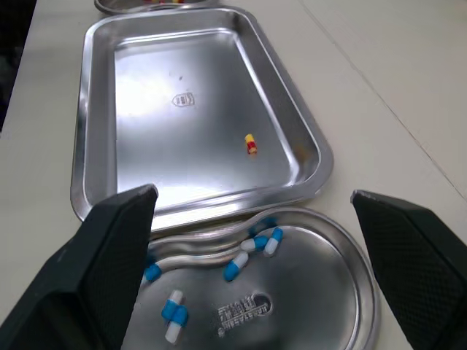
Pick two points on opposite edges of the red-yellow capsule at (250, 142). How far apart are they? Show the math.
True size ~ 2.1 cm
Edges: (249, 133), (253, 154)
Size in the image = sqrt((253 - 249)**2 + (154 - 133)**2) = 21 px
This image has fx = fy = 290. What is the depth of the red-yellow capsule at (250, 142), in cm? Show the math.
Depth = focal length * true size / size in the image = 290 * 2.1 / 21 = 29.0 cm
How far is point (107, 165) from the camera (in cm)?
25.0
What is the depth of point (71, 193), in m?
0.211
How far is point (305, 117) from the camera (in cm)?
26.0
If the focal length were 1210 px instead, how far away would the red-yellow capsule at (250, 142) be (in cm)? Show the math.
Depth = focal length * true size / size in the image = 1210 * 2.1 / 21 = 121.0 cm
